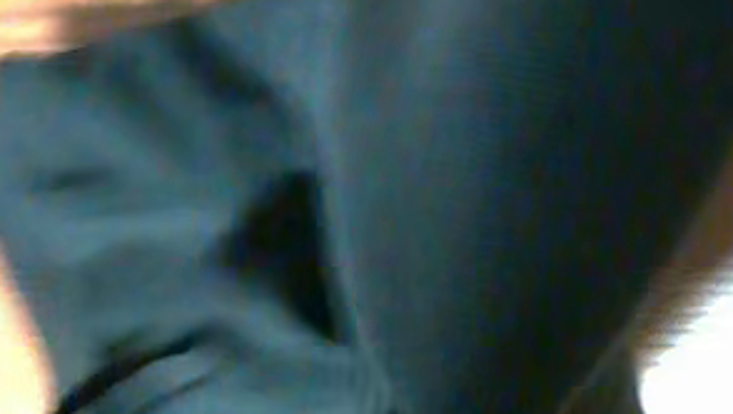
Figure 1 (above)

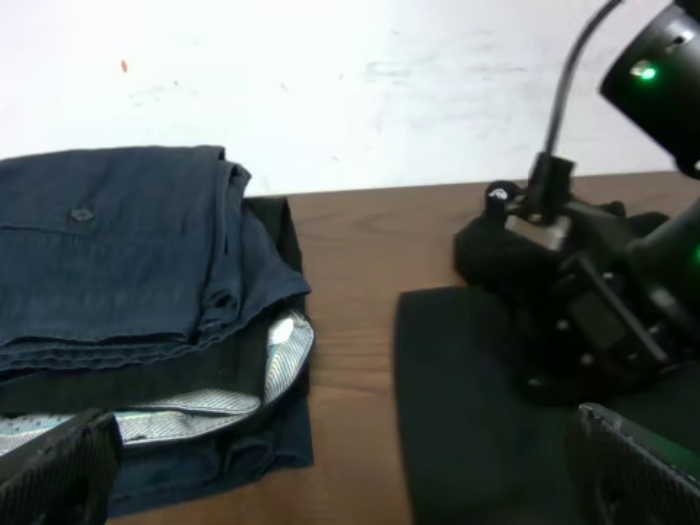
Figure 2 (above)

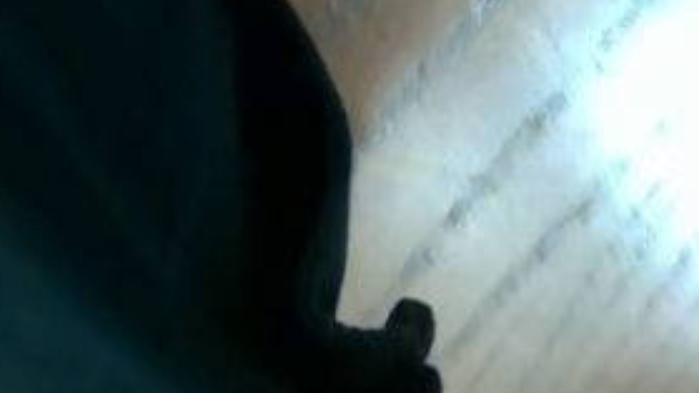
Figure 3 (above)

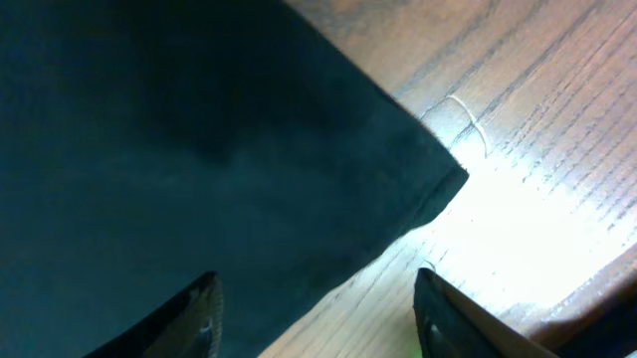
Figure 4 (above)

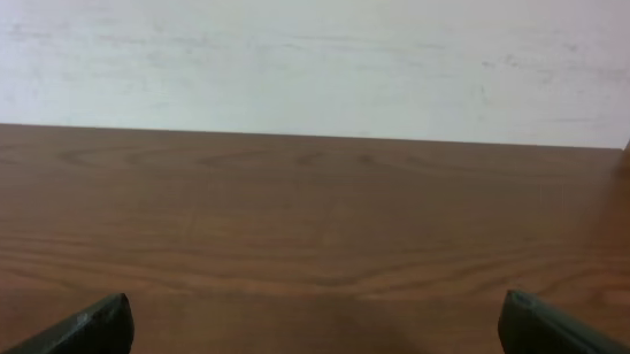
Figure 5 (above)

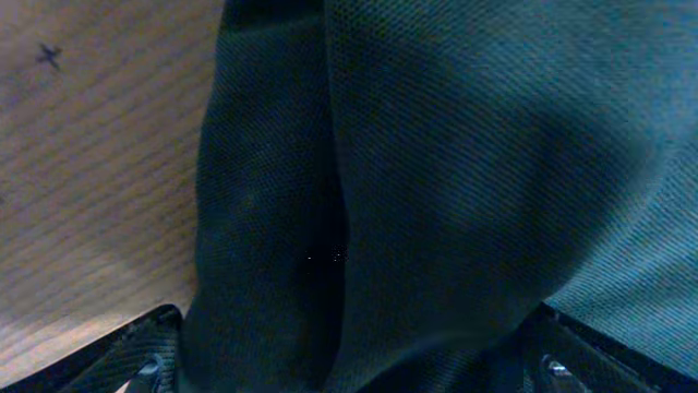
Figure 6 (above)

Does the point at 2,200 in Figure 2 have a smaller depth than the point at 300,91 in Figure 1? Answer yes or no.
no

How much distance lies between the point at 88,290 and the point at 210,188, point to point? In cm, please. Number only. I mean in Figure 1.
8.9

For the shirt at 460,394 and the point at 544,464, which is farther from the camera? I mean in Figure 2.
shirt at 460,394

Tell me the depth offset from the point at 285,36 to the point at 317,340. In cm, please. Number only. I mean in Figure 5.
-25.2

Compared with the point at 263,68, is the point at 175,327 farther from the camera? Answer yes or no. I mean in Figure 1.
yes

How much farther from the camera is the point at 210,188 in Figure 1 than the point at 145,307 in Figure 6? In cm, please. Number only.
19.8

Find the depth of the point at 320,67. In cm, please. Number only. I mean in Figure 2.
52.8

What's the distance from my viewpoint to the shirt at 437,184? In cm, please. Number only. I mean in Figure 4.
13.6

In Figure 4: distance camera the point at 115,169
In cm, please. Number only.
13.6

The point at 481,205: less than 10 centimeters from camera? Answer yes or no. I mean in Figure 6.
yes

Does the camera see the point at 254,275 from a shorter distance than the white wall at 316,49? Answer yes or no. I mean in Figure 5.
yes

